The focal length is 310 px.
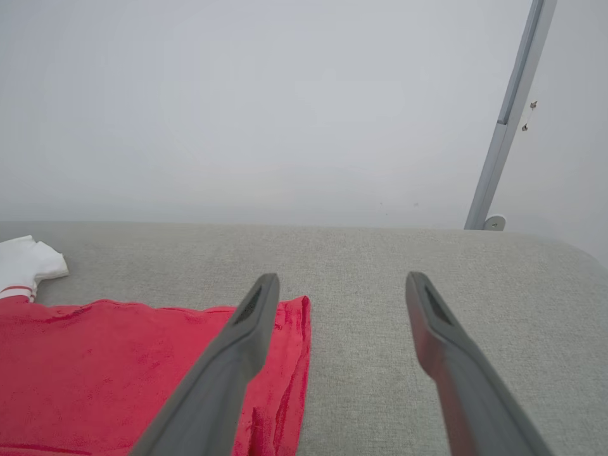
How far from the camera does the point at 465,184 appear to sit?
54.9cm

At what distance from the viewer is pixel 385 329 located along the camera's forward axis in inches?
10.93

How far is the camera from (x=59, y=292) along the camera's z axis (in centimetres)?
34.3

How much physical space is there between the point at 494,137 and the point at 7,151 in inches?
33.34

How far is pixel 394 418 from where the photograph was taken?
8.57 inches

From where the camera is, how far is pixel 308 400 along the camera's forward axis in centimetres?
23.2

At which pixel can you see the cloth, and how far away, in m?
(89, 361), 0.269 m

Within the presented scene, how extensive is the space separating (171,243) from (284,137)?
0.246 m

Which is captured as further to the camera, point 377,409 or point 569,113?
point 569,113

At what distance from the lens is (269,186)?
0.579m

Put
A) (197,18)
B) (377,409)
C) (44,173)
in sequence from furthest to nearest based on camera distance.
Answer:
1. (44,173)
2. (197,18)
3. (377,409)

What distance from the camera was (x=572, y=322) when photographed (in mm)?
277

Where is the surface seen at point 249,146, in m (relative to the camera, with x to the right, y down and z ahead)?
(-0.090, -0.137, 0.540)

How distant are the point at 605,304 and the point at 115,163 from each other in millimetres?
728

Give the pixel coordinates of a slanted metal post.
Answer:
[503, 120]

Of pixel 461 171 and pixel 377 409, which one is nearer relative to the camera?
pixel 377 409

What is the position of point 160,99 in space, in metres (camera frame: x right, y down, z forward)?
(-0.220, -0.198, 0.504)

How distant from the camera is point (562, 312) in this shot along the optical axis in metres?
0.288

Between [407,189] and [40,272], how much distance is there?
0.529 metres
